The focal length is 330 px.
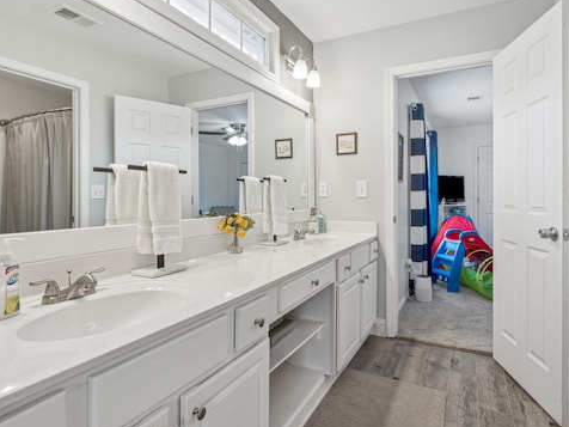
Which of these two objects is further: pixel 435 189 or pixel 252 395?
pixel 435 189

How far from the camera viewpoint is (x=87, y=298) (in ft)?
3.54

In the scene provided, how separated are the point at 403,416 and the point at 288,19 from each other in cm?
274

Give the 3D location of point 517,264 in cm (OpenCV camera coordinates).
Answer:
(145, 32, 201)

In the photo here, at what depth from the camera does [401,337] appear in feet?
8.82

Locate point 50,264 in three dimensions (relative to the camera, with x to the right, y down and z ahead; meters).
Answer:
(-0.75, 0.16, 1.14)

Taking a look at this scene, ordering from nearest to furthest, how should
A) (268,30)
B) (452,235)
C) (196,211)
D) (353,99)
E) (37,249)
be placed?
(37,249) < (196,211) < (268,30) < (353,99) < (452,235)

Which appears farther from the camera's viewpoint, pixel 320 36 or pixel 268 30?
pixel 320 36

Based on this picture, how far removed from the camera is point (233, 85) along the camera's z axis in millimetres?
1980

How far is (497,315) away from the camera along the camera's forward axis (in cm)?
221

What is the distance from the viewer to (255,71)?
2181 millimetres

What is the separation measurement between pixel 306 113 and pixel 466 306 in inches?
100

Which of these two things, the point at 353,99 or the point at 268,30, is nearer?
the point at 268,30

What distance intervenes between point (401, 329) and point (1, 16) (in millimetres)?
3040

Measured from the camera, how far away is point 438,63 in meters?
2.44

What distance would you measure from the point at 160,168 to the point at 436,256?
12.3 ft

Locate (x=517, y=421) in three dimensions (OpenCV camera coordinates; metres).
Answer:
(1.19, 1.06, 1.68)

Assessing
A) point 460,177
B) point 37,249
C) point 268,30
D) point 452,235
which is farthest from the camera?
point 460,177

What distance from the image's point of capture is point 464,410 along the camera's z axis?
1.78m

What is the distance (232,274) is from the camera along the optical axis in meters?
1.38

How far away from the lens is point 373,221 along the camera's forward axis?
270 cm

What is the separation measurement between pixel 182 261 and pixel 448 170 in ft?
20.0

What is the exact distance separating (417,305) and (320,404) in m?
1.99
